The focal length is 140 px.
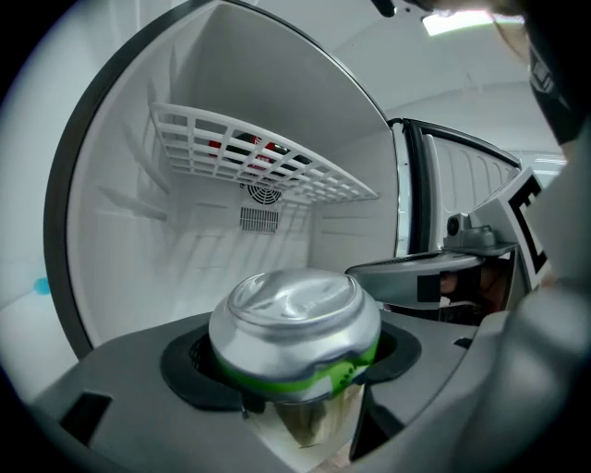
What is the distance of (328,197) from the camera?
31.2 centimetres

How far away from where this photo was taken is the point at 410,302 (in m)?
0.079

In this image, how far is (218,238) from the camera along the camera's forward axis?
24.7 cm

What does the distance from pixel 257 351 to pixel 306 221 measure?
0.338 m

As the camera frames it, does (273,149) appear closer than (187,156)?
No

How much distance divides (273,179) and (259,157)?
6.5 centimetres

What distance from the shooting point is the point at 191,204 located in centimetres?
21.2

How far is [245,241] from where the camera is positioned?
280 millimetres

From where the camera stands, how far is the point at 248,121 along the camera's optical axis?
0.788ft

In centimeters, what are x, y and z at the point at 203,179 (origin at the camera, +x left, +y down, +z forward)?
(17.0, -10.8, 22.0)

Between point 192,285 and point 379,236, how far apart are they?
14.97 inches

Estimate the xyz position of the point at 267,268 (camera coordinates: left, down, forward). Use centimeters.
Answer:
(6.5, 7.1, 31.6)

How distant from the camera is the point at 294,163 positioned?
0.164 metres

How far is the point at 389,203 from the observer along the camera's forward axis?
0.804 ft

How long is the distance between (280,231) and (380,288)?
26.0 cm

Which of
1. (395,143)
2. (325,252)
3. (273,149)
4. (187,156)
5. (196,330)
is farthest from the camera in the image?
(325,252)

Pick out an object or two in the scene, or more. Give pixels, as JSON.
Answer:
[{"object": "dented silver-green can", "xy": [296, 318]}]

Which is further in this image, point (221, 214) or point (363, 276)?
point (221, 214)
